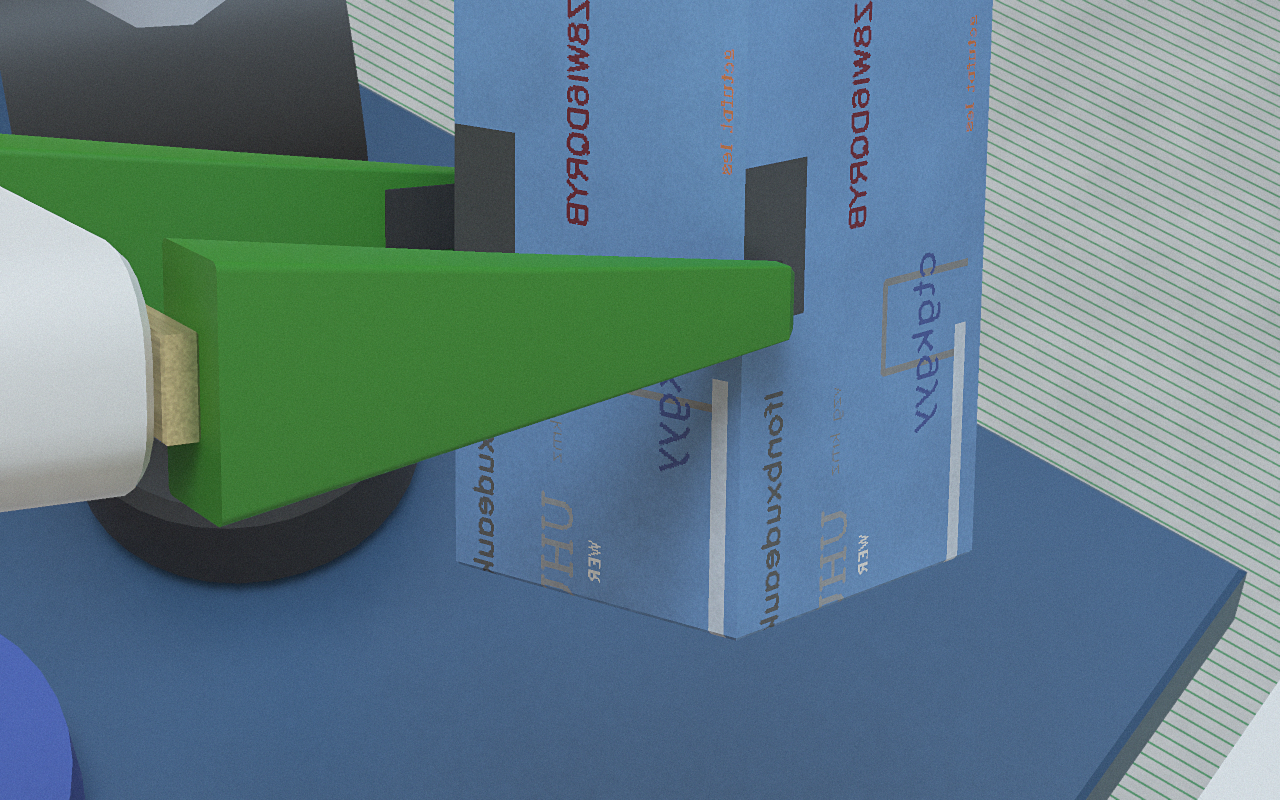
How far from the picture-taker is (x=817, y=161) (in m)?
0.536

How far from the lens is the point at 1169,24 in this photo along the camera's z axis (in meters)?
2.252

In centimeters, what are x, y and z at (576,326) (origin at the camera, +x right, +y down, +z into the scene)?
(-1.0, -1.2, 49.7)

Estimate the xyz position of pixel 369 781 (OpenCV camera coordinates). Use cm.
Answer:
(-7.2, 10.1, 83.8)

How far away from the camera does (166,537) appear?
0.857 metres

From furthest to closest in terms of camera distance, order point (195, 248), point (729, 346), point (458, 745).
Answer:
point (458, 745), point (729, 346), point (195, 248)

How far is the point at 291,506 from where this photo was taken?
85.0 centimetres

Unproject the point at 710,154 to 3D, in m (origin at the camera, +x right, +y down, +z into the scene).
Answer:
(0.012, -0.041, 0.526)

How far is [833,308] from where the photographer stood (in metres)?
0.547

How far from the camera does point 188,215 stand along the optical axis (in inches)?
22.41

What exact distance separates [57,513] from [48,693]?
0.254 ft

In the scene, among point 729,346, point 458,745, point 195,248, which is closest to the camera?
point 195,248

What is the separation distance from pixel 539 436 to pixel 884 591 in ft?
1.062

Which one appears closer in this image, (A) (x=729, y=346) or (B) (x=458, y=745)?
(A) (x=729, y=346)

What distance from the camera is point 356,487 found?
85.7 centimetres

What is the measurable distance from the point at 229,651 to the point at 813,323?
35.8 centimetres

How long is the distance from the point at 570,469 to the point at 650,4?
0.281 feet

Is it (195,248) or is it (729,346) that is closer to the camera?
(195,248)

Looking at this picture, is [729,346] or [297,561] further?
[297,561]

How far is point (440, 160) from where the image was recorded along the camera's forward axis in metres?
0.964

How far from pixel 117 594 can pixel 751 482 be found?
0.375 meters

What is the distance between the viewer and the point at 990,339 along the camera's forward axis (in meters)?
2.087

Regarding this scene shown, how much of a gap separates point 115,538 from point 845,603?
0.203m
